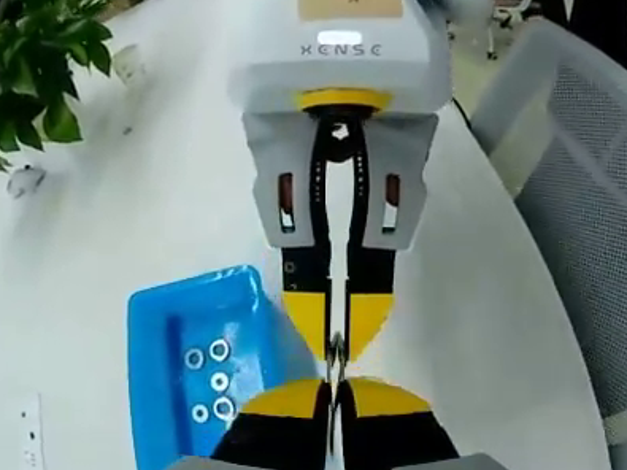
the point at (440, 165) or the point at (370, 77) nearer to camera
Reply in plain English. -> The point at (370, 77), I think.
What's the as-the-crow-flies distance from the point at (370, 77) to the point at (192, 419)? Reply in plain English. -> My estimate is 28.4 cm.
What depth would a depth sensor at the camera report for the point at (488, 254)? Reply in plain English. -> That's 27.3 cm.
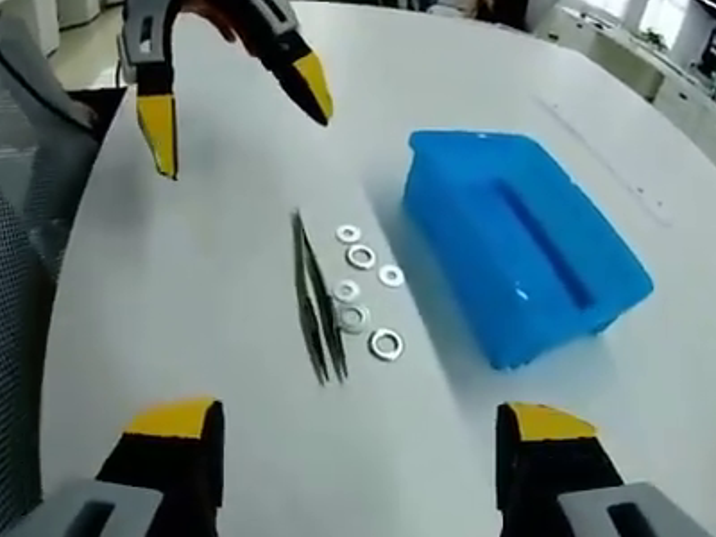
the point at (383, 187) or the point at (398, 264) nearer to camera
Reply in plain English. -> The point at (398, 264), I think.
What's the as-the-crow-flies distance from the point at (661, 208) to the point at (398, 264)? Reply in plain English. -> My estimate is 39.3 cm.
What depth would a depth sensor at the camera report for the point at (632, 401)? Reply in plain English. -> That's 19.7 cm.
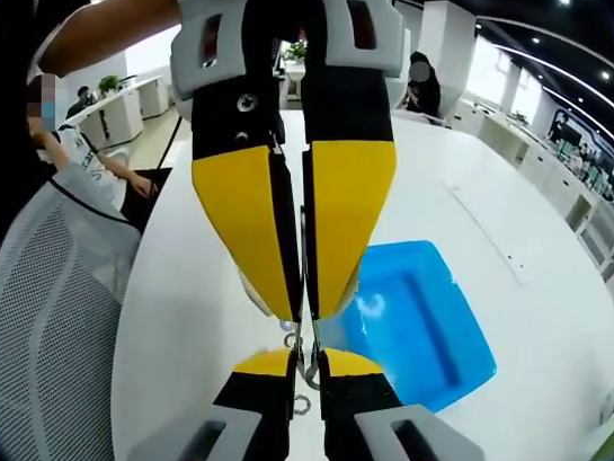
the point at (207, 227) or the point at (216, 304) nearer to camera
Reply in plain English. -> The point at (216, 304), I think.
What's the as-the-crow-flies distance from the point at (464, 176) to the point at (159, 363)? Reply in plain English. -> My estimate is 70.4 cm.
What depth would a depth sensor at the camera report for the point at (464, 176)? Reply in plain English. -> That's 51.1 cm.
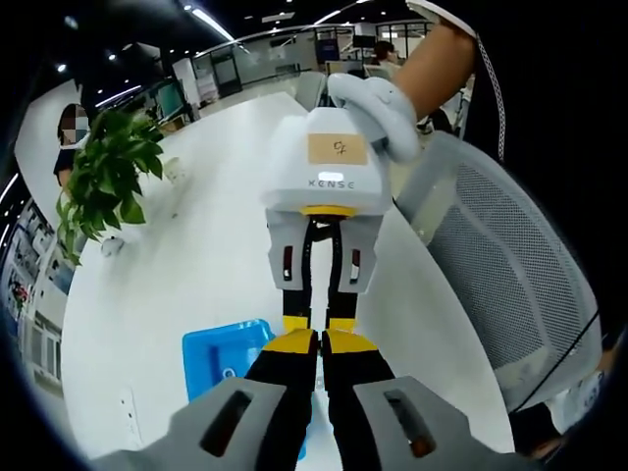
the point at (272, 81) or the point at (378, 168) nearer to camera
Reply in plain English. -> The point at (378, 168), I think.
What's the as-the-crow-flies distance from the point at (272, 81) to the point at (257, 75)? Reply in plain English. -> My estimate is 50.7 cm.
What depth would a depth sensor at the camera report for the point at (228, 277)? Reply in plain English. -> That's 31.3 cm.
